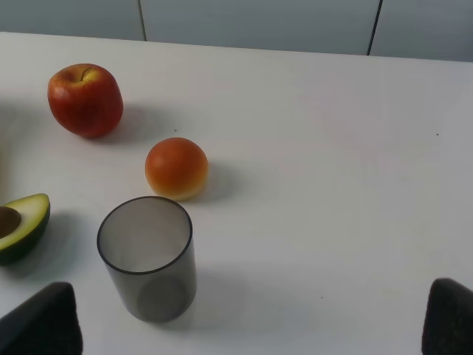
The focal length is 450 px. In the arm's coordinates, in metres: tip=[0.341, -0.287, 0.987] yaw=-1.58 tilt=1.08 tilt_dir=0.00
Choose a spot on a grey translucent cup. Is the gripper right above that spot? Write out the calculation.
Grey translucent cup: pixel (148, 255)
Where the gripper would land: below the image
Error right in the image ≈ -0.077 m
Error up in the image ≈ 0.147 m
Image right, in the arm's axes = (cos(yaw), sin(yaw)) = (cos(-1.58), sin(-1.58)) = (-0.009, -1.000)
Image up, in the arm's axes = (-sin(yaw), cos(yaw)) = (1.000, -0.009)
Move = error right × image right + error up × image up = -0.077 × (-0.009, -1.000) + 0.147 × (1.000, -0.009) = (0.148, 0.076) m
New position = tip + move = (0.341, -0.287) + (0.148, 0.076) = (0.489, -0.211) m
Distance to move = √(0.148² + 0.076²) = 0.166 m
Lined up (within 0.02 m)? 0.166 ≥ 0.02, so no
